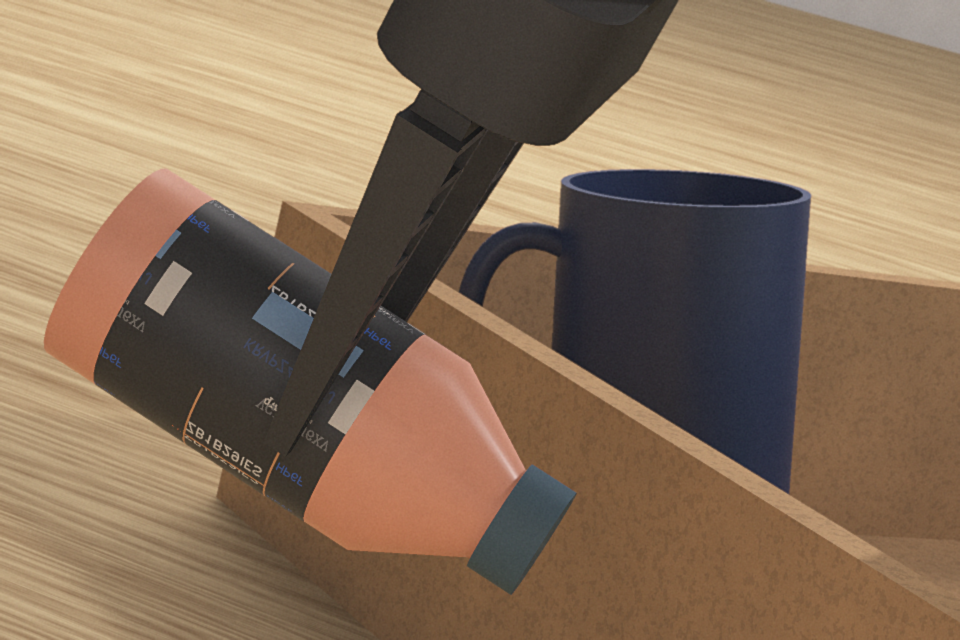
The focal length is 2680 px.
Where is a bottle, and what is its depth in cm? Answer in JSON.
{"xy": [229, 357], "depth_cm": 64.2}
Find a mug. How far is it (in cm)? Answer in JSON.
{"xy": [679, 299], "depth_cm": 92.9}
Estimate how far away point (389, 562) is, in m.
0.93
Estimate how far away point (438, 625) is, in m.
0.89
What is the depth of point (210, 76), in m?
2.06
